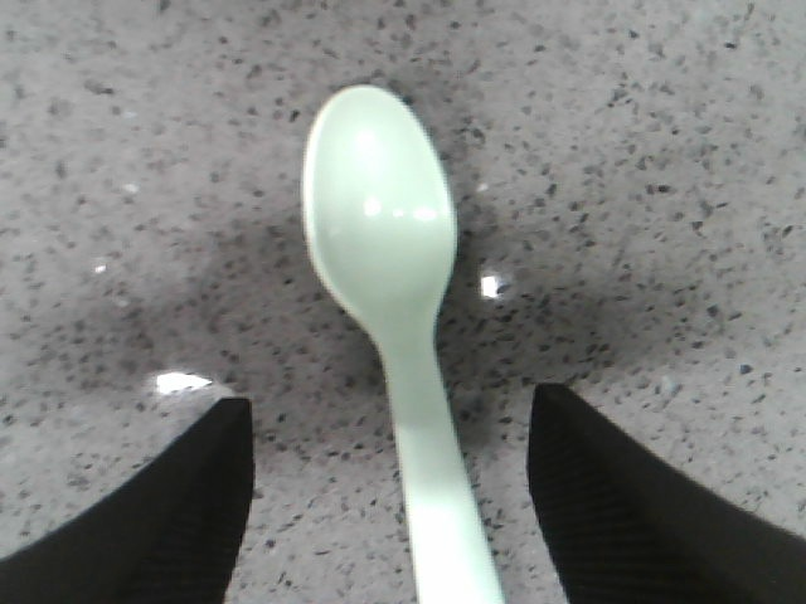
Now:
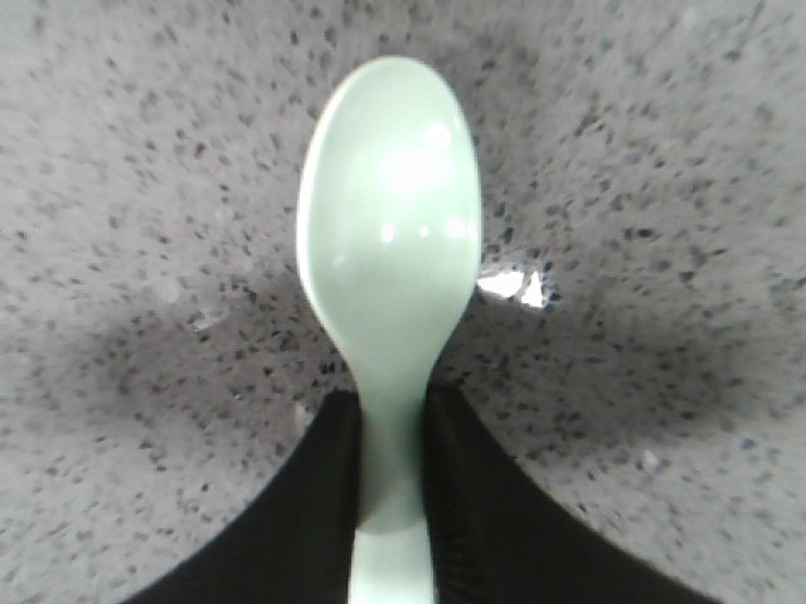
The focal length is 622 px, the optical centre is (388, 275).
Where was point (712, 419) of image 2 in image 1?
[717, 348]
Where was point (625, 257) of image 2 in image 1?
[647, 209]
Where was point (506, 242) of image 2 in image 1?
[550, 196]
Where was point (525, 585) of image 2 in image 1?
on the gripper
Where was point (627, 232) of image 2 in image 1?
[649, 187]
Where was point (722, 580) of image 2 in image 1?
[727, 490]
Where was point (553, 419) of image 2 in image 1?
[586, 350]
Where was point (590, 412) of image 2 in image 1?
[617, 343]
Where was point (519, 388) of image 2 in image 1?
[558, 323]
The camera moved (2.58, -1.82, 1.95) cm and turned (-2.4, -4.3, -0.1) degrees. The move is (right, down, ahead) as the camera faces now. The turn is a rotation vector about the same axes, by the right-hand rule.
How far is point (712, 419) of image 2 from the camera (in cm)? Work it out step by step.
In image 1: (717, 348)
Lens distortion: small
With the camera's turn undone = (717, 348) rotated by (2.4, 4.3, 0.1) degrees = (778, 325)
Parallax in y = 325 - 419 = -94 px
Pixels from centre = 325 - 275 = 50 px
Depth = (focal length * move down - pixels from centre * move ahead) / parallax = (622 * (-1.82) - 50 * 1.95) / (-94) = (-1132.04 - 97.5) / (-94) = -1229.54 / (-94) = 13.1 cm
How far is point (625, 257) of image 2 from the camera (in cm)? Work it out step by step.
In image 1: (647, 209)
Lens distortion: small
With the camera's turn undone = (647, 209) rotated by (2.4, 4.3, 0.1) degrees = (705, 180)
Parallax in x = 705 - 625 = 80 px
Pixels from centre = 705 - 388 = 317 px
Depth = (focal length * move right - pixels from centre * move ahead) / parallax = (622 * 2.58 - 317 * 1.95) / 80 = (1604.76 - 618.15) / 80 = 986.61 / 80 = 12.3 cm
